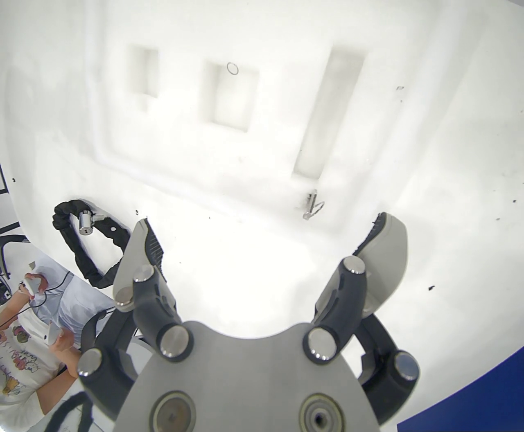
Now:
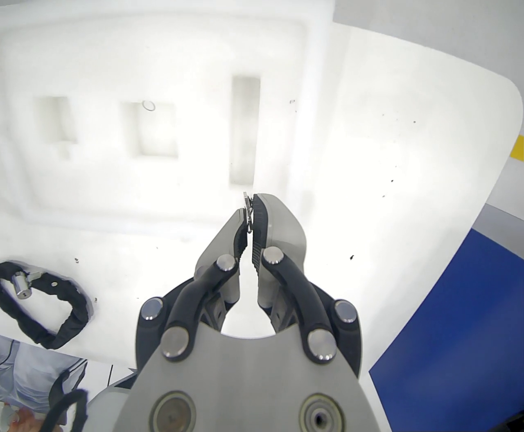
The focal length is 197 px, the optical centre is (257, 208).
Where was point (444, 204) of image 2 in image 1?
out of view
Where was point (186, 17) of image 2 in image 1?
out of view
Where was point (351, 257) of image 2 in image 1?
[429, 287]
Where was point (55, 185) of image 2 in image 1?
[132, 132]
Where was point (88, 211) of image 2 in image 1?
[155, 163]
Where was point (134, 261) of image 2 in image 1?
[185, 226]
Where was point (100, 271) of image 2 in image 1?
[153, 227]
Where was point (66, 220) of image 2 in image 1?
[135, 169]
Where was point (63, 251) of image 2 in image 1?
[127, 201]
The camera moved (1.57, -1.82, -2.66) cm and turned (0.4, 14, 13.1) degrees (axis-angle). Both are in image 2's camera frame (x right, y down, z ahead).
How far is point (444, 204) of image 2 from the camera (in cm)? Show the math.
Match in image 1: out of view, so can't triangulate
Depth: about 22.7 cm
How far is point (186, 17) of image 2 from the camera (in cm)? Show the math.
Match in image 1: out of view, so can't triangulate
Depth: about 13.4 cm
